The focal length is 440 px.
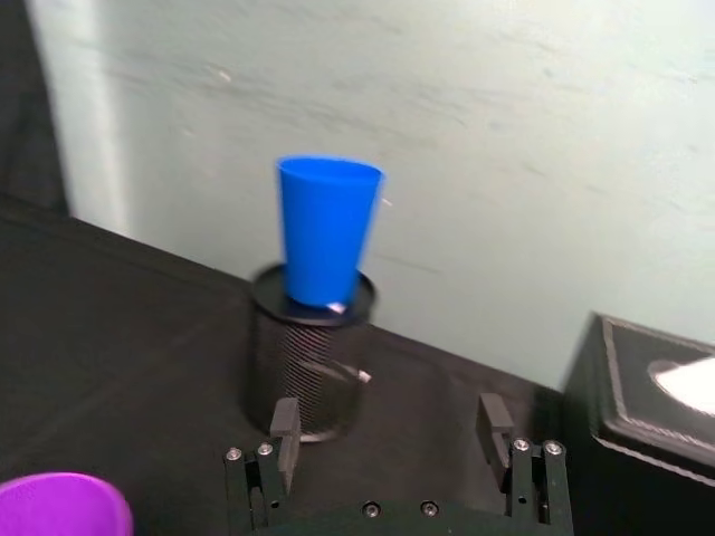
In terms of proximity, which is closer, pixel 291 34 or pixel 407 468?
pixel 407 468

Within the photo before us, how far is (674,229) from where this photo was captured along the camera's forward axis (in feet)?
1.708

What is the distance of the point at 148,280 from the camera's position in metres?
0.461

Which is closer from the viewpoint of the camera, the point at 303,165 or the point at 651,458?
the point at 651,458

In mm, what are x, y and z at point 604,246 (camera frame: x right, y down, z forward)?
(319, -29, 561)

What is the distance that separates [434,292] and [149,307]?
423 millimetres

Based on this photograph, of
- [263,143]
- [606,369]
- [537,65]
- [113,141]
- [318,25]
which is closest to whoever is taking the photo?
[606,369]

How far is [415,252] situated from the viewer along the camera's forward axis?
0.684m

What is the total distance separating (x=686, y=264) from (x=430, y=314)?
1.127 feet

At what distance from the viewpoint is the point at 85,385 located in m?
0.316

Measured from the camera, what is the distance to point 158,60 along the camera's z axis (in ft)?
2.562

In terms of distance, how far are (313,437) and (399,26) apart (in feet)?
1.729

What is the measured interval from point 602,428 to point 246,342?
0.281 meters

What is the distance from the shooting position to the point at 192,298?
44.1 cm

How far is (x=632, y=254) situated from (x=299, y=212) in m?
0.488

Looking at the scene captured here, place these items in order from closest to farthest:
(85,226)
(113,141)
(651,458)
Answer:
(651,458)
(85,226)
(113,141)

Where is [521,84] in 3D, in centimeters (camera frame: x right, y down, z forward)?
(20.3, -22.8, 53.9)

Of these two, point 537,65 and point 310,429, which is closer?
point 310,429

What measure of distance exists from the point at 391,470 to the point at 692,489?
0.159 m

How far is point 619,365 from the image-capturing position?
0.853ft

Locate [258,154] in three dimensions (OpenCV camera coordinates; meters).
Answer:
(-0.168, -0.195, 0.752)

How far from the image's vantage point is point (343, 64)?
63.2 cm

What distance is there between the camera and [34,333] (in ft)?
1.182
